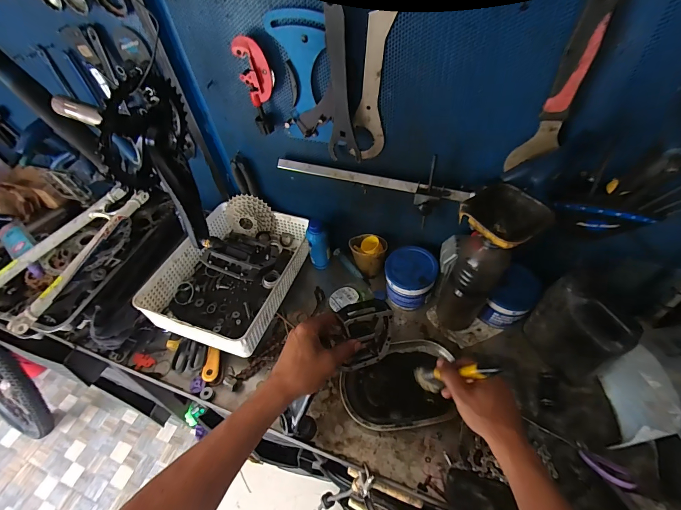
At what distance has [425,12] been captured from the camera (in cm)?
41.2

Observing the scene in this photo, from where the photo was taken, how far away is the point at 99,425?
143.2cm

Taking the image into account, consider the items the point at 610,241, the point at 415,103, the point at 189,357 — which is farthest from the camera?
the point at 189,357

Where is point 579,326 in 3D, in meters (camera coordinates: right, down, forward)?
(0.372, 0.112, 0.515)

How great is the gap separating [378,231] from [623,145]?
42.0 centimetres

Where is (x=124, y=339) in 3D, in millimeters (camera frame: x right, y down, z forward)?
(-439, 172, 674)

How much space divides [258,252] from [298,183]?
0.742 ft

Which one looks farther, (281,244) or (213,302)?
(281,244)

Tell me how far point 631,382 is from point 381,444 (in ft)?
1.40

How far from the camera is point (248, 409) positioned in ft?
1.25

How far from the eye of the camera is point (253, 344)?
62.3 cm

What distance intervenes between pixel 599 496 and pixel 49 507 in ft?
5.94

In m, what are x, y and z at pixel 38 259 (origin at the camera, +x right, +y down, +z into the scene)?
(-0.664, 0.010, 0.729)

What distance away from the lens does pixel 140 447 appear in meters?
1.39

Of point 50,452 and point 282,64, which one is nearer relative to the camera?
point 282,64

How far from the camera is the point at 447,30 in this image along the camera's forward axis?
42.2 centimetres

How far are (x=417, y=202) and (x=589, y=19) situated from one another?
30.0 centimetres

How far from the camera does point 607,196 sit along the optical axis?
1.475 feet

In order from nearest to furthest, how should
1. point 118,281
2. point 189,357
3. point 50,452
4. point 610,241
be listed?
point 610,241
point 189,357
point 118,281
point 50,452

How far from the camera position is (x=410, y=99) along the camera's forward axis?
497 millimetres

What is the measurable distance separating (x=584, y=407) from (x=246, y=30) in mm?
822

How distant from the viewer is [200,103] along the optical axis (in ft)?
2.10

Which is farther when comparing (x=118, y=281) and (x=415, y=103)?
(x=118, y=281)
